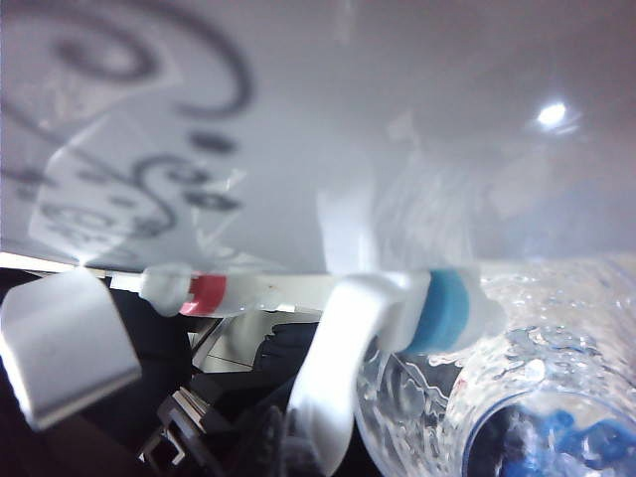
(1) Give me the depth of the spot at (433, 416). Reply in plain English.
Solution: 169 mm, roughly.
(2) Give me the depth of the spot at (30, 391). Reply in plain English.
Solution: 90 mm, roughly.
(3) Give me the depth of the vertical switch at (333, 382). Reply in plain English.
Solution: 94 mm, roughly.
